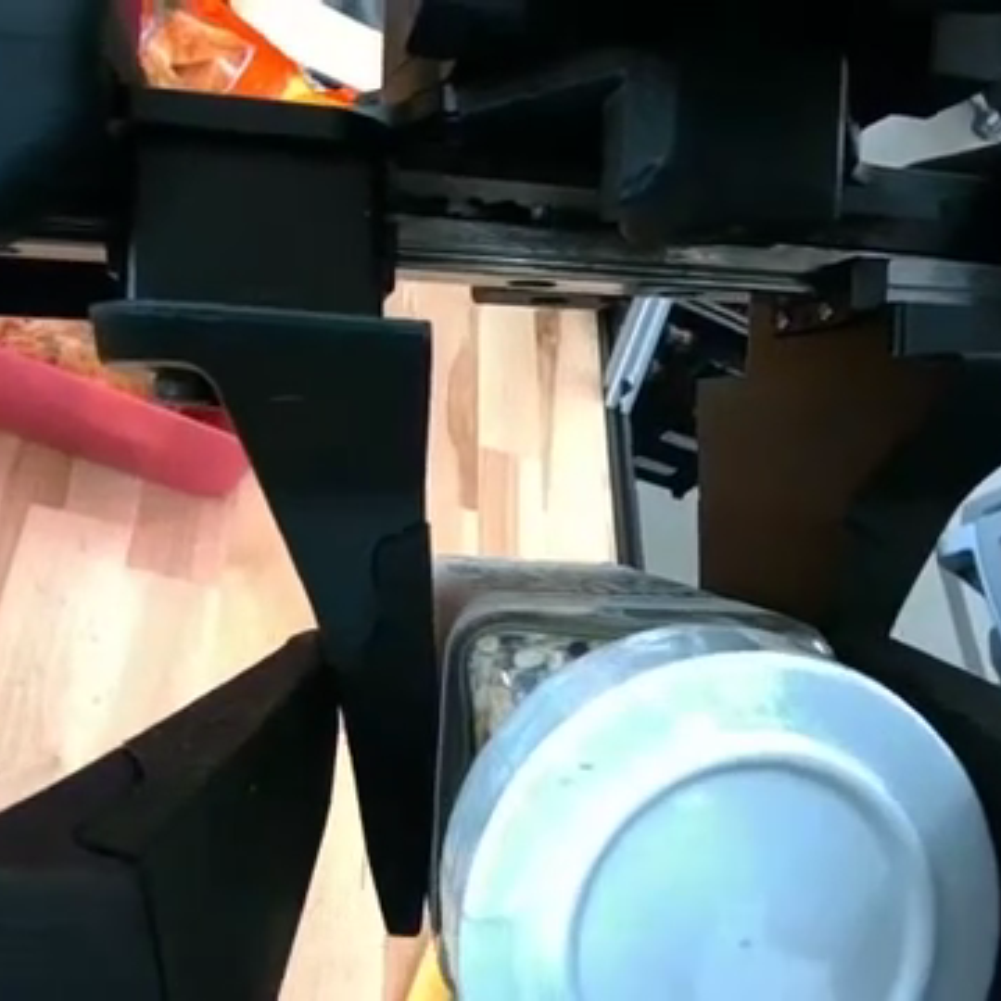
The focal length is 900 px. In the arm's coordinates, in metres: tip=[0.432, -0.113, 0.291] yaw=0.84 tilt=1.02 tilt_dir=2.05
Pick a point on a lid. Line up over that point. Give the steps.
Lid: at (735, 849)
Going straight down, the gripper lands at: (583, 665)
Offset right in the picture ≈ -0.007 m (measured parallel to the ground, though from here the point appears right of the landing spot)
Offset up in the picture ≈ -0.028 m
Picture right, in the arm's axes = (cos(yaw), sin(yaw)) = (cos(0.84), sin(0.84)) = (0.667, 0.745)
Picture up, in the arm's axes = (-sin(yaw), cos(yaw)) = (-0.745, 0.667)
Move = offset right · picture right + offset up · picture up = -0.007 · (0.667, 0.745) + (-0.028) · (-0.745, 0.667) = (0.016, -0.024) m
New position = tip + move = (0.432, -0.113) + (0.016, -0.024) = (0.448, -0.137) m
Distance to move = √(0.016² + (-0.024)²) = 0.029 m
Lined up to begin with (within 0.02 m)? 0.029 ≥ 0.02, so no
